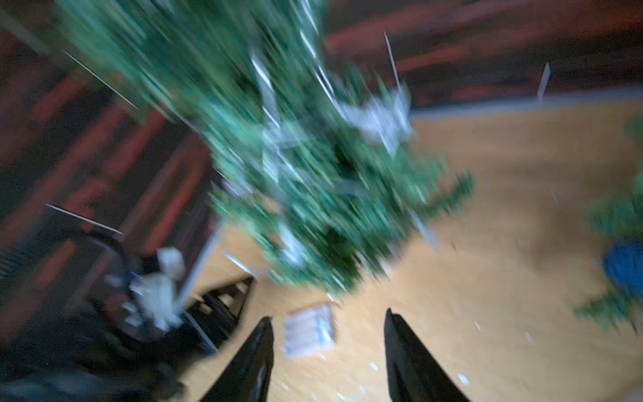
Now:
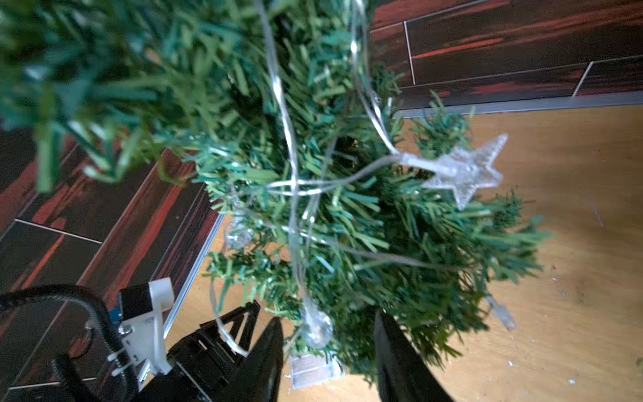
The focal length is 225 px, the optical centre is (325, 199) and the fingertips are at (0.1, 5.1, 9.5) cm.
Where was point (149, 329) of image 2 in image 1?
[162, 291]
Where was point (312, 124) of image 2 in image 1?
[289, 98]
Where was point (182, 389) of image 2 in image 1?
[190, 338]
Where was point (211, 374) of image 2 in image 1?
[216, 327]
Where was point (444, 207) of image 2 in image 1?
[383, 157]
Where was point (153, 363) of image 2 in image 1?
[166, 316]
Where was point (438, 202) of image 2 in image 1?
[379, 154]
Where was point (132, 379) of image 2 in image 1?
[149, 325]
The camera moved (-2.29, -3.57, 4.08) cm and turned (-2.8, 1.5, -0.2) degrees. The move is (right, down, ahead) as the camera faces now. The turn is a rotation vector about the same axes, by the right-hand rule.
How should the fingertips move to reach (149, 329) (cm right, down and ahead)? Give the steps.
Match in image 1: (162, 291)
Lens distortion: small
With the camera's turn undone = (162, 291) rotated by (2.8, -1.5, 0.2) degrees = (156, 279)
Disparity in y = 279 − 329 = -50 px
Pixels from centre = 279 − 199 = 80 px
Depth = (focal length × move down − pixels from centre × move ahead) ÷ disparity = (225 × (-3.57) − 80 × 4.08) ÷ (-50) = (-803.25 − 326.4) ÷ (-50) = -1129.65 ÷ (-50) = 22.6 cm
Right of the camera ≈ -17.8 cm
Down from the camera ≈ 12.2 cm
Offset = (right, down, depth) − fingertips = (-17.8, 12.2, 22.6) − (0.1, 5.1, 9.5) = (-17.9, 7.1, 13.1) cm
Between the fingers? no
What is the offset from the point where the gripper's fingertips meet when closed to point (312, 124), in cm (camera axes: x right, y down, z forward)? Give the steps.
Match in image 1: (289, 98)
Lens distortion: small, but non-square pixels can throw off triangulation
Depth ≈ 9.2 cm
Right of the camera ≈ -0.5 cm
Down from the camera ≈ -2.9 cm
Offset = (right, down, depth) − fingertips = (-0.5, -2.9, 9.2) − (0.1, 5.1, 9.5) = (-0.6, -8.0, -0.3) cm
Between the fingers? no
